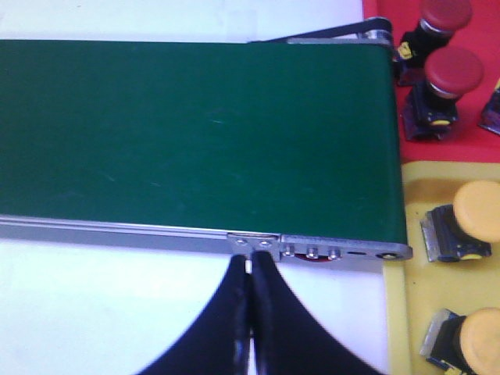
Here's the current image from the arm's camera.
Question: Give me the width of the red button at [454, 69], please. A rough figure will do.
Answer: From the image, the width of the red button at [454, 69] is estimated at 4 cm.

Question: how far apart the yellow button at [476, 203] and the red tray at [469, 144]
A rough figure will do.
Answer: The distance separating the yellow button at [476, 203] and the red tray at [469, 144] is roughly 11 cm.

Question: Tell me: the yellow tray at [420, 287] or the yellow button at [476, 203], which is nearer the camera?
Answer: Looking at the yellow tray at [420, 287] and the yellow button at [476, 203], the camera sits closer to the yellow button.

